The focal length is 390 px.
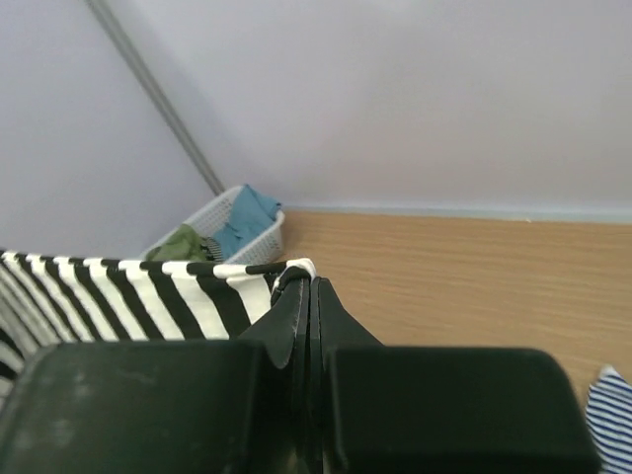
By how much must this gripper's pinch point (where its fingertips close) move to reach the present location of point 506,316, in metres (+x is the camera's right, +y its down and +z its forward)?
(0.304, 0.109, 0.464)

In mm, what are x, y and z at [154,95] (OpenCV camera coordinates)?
(-400, -347, 943)

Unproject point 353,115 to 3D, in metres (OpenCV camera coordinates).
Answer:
(0.071, -0.243, 0.772)

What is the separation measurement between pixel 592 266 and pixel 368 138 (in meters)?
0.459

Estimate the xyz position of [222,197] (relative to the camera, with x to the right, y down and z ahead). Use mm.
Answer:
(-250, -104, 1019)

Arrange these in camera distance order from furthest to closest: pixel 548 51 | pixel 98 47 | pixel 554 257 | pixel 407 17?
pixel 98 47 → pixel 554 257 → pixel 407 17 → pixel 548 51

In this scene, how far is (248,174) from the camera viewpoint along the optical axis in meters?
1.059

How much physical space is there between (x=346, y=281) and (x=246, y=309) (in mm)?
620

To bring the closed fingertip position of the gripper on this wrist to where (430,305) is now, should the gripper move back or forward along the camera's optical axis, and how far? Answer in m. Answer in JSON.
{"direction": "forward", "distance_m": 0.527}

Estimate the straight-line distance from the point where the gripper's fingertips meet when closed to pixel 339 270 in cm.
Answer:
66.7

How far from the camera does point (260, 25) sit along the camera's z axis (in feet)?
2.342

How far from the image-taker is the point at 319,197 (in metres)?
1.002

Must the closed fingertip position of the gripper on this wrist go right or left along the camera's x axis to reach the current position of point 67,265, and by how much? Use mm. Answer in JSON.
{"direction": "left", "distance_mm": 140}

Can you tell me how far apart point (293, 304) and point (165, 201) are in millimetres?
996

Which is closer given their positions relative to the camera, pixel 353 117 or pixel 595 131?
pixel 595 131

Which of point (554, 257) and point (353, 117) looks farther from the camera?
point (353, 117)

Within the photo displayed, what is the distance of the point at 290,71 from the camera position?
761 millimetres

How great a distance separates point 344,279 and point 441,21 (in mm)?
483

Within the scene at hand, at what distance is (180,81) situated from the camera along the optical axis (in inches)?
35.76

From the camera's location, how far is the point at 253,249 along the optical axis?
832mm

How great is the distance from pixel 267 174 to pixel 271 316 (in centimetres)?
95.0

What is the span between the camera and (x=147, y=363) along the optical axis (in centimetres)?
3.3

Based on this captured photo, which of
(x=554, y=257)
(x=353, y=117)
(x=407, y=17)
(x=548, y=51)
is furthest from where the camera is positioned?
(x=353, y=117)

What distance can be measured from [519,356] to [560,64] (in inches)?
26.53

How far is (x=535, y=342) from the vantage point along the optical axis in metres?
0.568

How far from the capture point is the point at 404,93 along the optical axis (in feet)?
2.272

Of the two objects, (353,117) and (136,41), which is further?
(136,41)
